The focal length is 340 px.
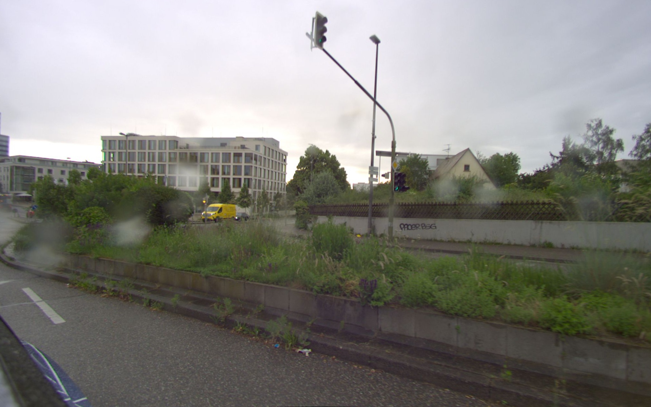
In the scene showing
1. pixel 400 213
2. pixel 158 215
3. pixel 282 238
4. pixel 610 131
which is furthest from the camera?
pixel 610 131

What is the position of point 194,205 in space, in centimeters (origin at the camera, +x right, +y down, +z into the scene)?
(-400, 8, 1073)

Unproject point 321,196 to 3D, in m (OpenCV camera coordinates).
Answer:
(0.08, -0.45, 27.34)

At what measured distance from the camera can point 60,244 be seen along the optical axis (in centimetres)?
846

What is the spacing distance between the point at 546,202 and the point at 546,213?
0.37 metres

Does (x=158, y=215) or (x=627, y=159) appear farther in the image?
(x=627, y=159)

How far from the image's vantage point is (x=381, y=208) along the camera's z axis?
58.6 feet

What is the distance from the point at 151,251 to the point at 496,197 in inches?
545

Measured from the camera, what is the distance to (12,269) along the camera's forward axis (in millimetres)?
8524

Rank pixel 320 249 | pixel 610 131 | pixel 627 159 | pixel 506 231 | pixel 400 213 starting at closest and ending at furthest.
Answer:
pixel 320 249 → pixel 506 231 → pixel 400 213 → pixel 610 131 → pixel 627 159

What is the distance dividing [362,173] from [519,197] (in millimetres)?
7240

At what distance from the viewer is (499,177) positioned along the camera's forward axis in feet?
219

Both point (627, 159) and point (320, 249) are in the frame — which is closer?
point (320, 249)

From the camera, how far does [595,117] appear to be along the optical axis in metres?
56.8

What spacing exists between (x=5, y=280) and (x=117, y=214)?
3.64 metres

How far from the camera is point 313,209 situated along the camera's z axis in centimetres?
2349

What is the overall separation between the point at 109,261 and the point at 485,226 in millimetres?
13045

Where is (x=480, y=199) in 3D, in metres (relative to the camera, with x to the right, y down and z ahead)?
(7.77, -0.13, 16.42)

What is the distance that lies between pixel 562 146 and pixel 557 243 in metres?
54.7

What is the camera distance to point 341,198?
23.9m

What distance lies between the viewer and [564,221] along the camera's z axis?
12.0 m

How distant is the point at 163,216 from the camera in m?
9.83
